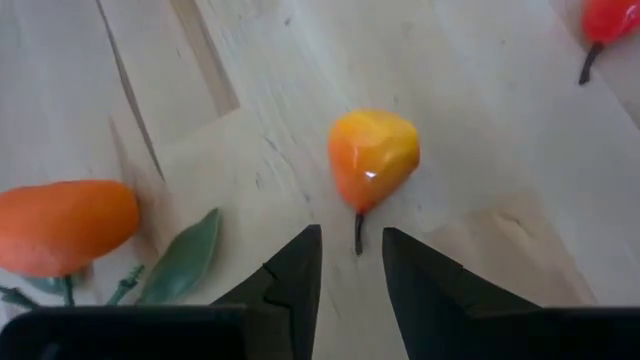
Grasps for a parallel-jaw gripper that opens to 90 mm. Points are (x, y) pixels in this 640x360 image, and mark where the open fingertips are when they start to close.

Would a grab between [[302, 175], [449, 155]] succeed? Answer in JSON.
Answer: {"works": true}

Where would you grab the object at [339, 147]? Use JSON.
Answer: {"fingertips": [[304, 158], [442, 175]]}

